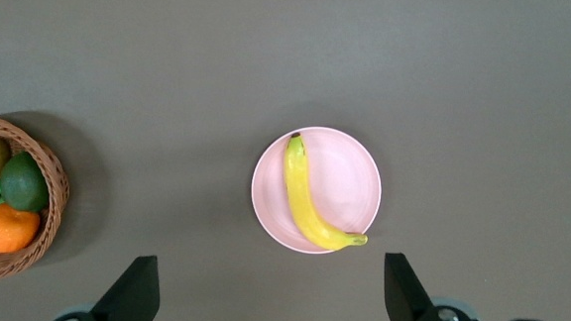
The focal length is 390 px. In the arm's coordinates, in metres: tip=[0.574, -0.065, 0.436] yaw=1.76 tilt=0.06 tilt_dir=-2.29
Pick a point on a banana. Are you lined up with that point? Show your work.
Banana: pixel (312, 226)
Spot straight below the gripper: (296, 141)
Gap right in the image ≈ 0.023 m
Gap up in the image ≈ -0.129 m
Image right, in the arm's axes = (cos(yaw), sin(yaw)) = (cos(1.76), sin(1.76)) = (-0.188, 0.982)
Image up, in the arm's axes = (-sin(yaw), cos(yaw)) = (-0.982, -0.188)
Move = gap right × image right + gap up × image up = 0.023 × (-0.188, 0.982) + (-0.129) × (-0.982, -0.188) = (0.122, 0.047) m
Goal = tip + move = (0.574, -0.065) + (0.122, 0.047) = (0.696, -0.018) m
Length of the move = √(0.122² + 0.047²) = 0.131 m
Lined up (within 0.02 m)? 0.131 ≥ 0.02, so no
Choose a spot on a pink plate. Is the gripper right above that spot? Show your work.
Pink plate: pixel (344, 171)
Spot straight below the gripper: (296, 141)
Gap right in the image ≈ 0.073 m
Gap up in the image ≈ -0.050 m
Image right, in the arm's axes = (cos(yaw), sin(yaw)) = (cos(1.76), sin(1.76)) = (-0.188, 0.982)
Image up, in the arm's axes = (-sin(yaw), cos(yaw)) = (-0.982, -0.188)
Move = gap right × image right + gap up × image up = 0.073 × (-0.188, 0.982) + (-0.050) × (-0.982, -0.188) = (0.035, 0.081) m
Goal = tip + move = (0.574, -0.065) + (0.035, 0.081) = (0.609, 0.016) m
Length of the move = √(0.035² + 0.081²) = 0.088 m
Lined up (within 0.02 m)? 0.088 ≥ 0.02, so no
